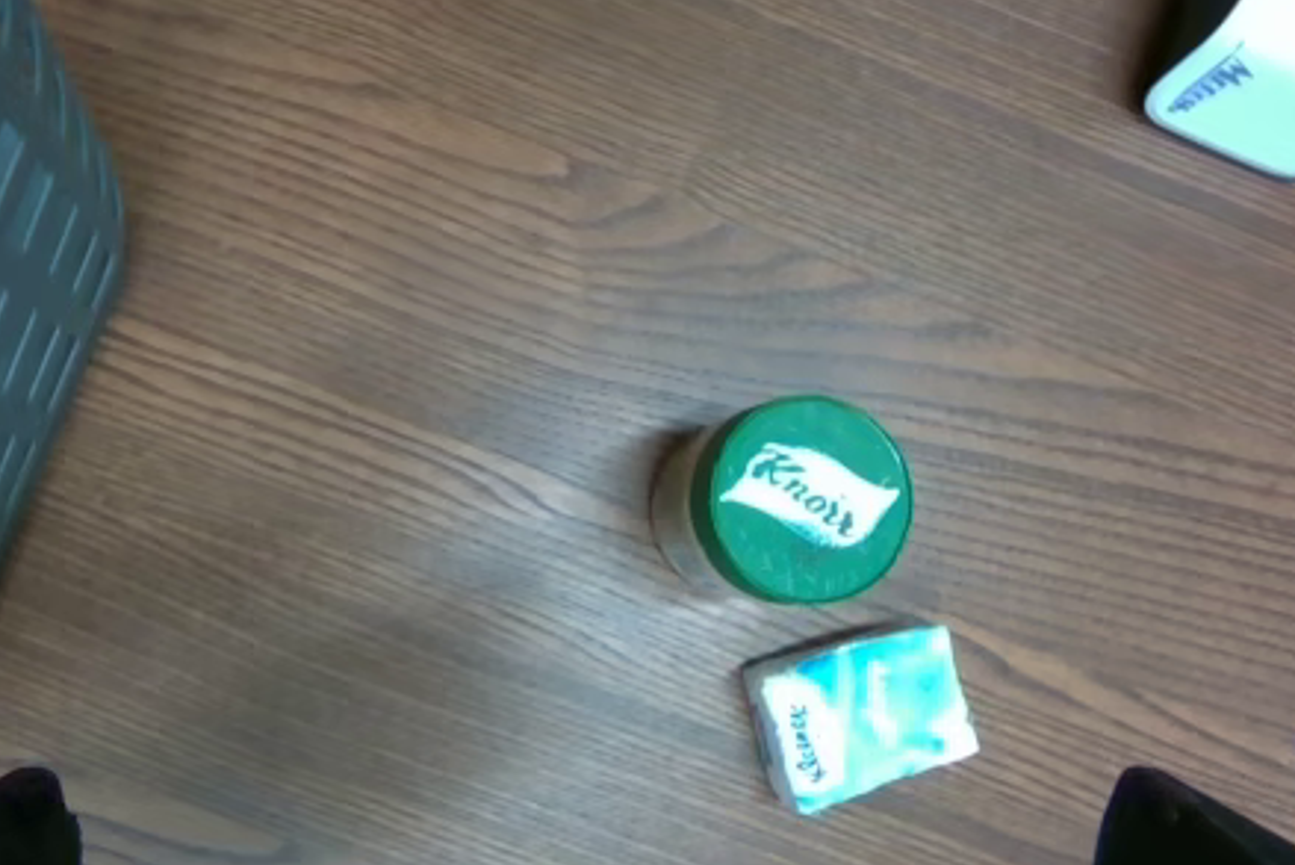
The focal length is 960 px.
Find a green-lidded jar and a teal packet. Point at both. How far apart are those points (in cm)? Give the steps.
Green-lidded jar: pixel (783, 503), depth ≈ 29.4 cm
Teal packet: pixel (862, 710), depth ≈ 35.0 cm
Gap in the image plane ≈ 8.8 cm
Depth gap = 35.0 - 29.4 = 5.6 cm
Total distance = sqrt(gap in the image plane^2 + depth gap^2) = sqrt(8.8^2 + 5.6^2) = 10.4 cm
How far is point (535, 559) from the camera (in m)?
0.371
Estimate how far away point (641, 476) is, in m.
0.378
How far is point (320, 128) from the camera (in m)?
0.376
